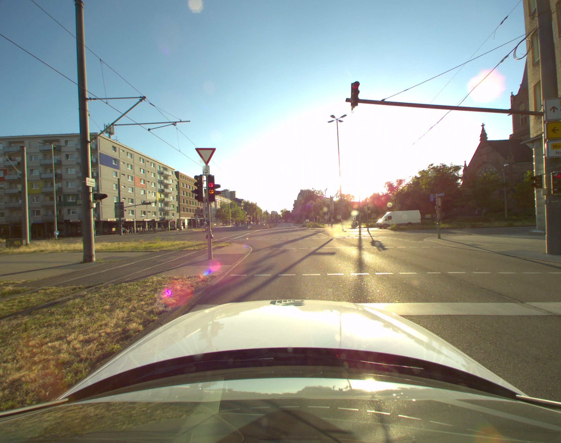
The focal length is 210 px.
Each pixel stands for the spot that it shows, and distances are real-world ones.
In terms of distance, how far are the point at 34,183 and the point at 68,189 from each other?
722 centimetres

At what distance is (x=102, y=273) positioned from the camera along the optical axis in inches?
280

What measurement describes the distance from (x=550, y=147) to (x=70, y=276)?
17710 mm

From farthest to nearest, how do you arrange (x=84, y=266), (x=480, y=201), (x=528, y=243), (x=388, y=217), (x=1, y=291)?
1. (x=480, y=201)
2. (x=388, y=217)
3. (x=528, y=243)
4. (x=84, y=266)
5. (x=1, y=291)

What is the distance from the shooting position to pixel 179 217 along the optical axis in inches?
2939

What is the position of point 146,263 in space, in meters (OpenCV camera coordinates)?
(-5.63, 1.73, 8.56)

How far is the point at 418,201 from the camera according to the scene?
55682mm

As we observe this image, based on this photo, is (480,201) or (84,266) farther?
(480,201)

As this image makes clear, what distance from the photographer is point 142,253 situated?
11368 mm

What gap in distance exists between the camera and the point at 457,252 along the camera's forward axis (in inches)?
379

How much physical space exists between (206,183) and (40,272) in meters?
6.21

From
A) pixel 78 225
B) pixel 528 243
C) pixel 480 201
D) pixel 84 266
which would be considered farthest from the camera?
pixel 78 225

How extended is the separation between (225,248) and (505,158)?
86768 millimetres

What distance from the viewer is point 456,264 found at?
275 inches

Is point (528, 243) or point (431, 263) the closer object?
point (431, 263)

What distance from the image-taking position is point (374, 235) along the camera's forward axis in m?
20.2

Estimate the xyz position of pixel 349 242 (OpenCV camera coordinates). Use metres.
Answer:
(4.39, 1.48, 14.17)

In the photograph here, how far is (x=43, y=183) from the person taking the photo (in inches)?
1708

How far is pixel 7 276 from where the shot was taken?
21.9ft

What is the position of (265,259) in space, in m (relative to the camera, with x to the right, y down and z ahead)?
(-0.75, 1.56, 8.55)

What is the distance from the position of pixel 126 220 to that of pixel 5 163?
23.5 m

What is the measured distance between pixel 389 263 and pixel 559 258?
20.8 ft

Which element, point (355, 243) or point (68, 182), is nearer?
point (355, 243)
